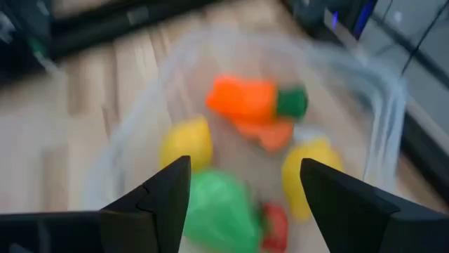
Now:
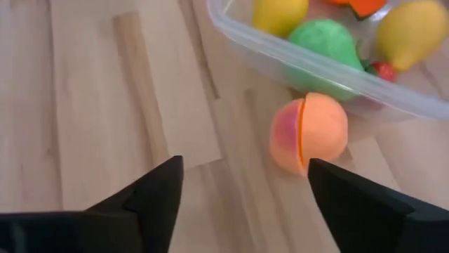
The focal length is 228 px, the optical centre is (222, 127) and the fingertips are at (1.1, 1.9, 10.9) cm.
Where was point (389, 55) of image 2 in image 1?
[290, 197]
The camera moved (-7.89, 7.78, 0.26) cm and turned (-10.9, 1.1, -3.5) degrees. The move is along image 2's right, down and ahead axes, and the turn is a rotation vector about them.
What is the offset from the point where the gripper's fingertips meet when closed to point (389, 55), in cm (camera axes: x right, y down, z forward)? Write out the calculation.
In image 1: (290, 197)
Lens distortion: small
Without the rotation = (290, 197) rotated by (10.9, -1.1, 3.5) degrees = (280, 155)
Shift in x = 280 − 389 = -109 px
Pixels from centre = 280 − 222 = 58 px
Depth = (focal length × move right − pixels from centre × move ahead) ÷ shift = (228 × (-7.89) − 58 × 0.26) ÷ (-109) = (-1798.92 − 15.08) ÷ (-109) = -1814 ÷ (-109) = 16.6 cm
Right of the camera ≈ 12.3 cm
Down from the camera ≈ -5.3 cm
Offset = (right, down, depth) − fingertips = (12.3, -5.3, 16.6) − (1.1, 1.9, 10.9) = (11.2, -7.2, 5.7) cm
Between the fingers? no
